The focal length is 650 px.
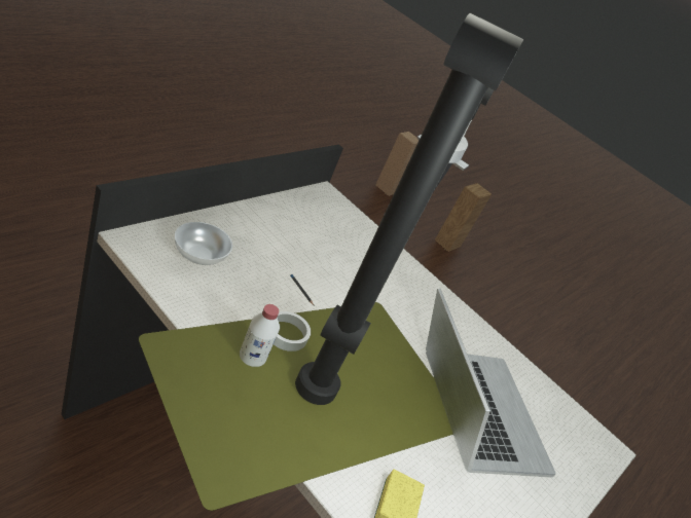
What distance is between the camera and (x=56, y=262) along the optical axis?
87.35 inches

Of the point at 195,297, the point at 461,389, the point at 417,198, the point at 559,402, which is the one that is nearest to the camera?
the point at 417,198

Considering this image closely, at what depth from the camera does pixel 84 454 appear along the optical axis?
1.732m

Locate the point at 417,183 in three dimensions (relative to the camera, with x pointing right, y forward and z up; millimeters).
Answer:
(101, 900, 105)

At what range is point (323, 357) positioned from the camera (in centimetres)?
120.7

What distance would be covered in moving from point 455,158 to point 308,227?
57.5 cm

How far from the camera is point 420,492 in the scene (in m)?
1.141

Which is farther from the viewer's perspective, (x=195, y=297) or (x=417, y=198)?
(x=195, y=297)

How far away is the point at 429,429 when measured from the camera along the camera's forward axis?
1311 mm

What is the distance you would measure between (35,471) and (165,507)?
0.343 m

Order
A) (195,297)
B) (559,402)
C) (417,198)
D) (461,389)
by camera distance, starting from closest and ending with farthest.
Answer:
1. (417,198)
2. (461,389)
3. (195,297)
4. (559,402)

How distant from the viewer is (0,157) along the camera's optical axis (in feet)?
8.309

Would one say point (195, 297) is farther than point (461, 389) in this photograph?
Yes

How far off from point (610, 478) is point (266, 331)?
80.8cm

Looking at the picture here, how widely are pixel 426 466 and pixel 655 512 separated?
5.076 feet

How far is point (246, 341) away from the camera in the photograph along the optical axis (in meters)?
1.249

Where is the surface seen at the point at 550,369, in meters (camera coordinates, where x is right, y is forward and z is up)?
(0.872, 2.760, -0.470)

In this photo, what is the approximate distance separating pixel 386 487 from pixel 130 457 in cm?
93.2

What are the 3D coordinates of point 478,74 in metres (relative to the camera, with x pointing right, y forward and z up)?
(0.158, 0.767, 0.219)

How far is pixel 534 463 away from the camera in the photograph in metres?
1.329

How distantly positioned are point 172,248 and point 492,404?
79.0 centimetres

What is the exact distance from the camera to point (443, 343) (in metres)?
1.344
